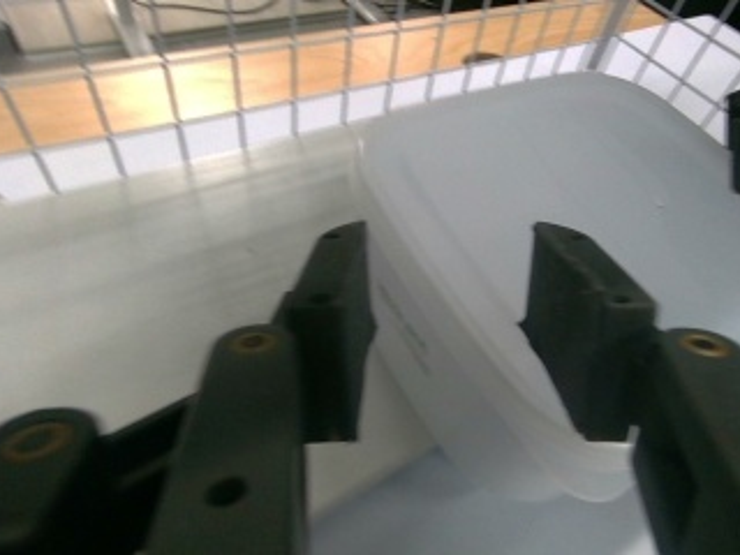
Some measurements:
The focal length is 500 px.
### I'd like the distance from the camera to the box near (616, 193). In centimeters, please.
14.6

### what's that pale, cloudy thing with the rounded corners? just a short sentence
it's a translucent plastic container.

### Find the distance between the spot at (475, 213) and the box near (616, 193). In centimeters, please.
4.8

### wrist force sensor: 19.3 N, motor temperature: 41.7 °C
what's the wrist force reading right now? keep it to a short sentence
the wrist force sensor reads 19.3 N.

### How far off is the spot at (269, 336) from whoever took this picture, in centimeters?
7.7

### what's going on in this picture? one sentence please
a black two-fingered gripper is reaching toward a whitish translucent plastic container, with a wire mesh barrier and some light wood behind it.

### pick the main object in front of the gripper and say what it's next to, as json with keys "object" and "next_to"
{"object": "plastic container", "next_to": "wire mesh"}

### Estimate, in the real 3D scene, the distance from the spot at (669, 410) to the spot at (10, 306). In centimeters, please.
19.3

